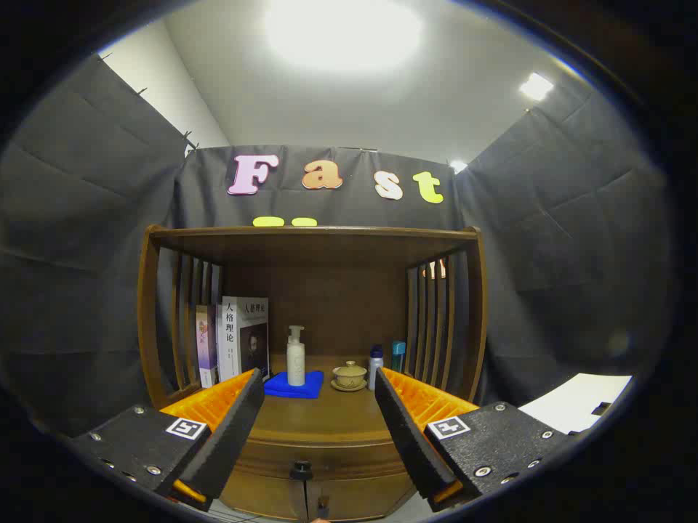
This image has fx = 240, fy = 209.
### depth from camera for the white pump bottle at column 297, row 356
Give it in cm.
around 49.9 centimeters

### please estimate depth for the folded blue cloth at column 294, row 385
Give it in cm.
around 47.5 centimeters

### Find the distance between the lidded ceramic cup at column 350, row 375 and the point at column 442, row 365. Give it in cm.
around 20.7 centimeters

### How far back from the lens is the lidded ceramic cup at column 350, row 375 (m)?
around 0.481 meters

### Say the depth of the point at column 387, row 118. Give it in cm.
around 218.4 centimeters

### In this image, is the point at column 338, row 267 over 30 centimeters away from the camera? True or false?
true

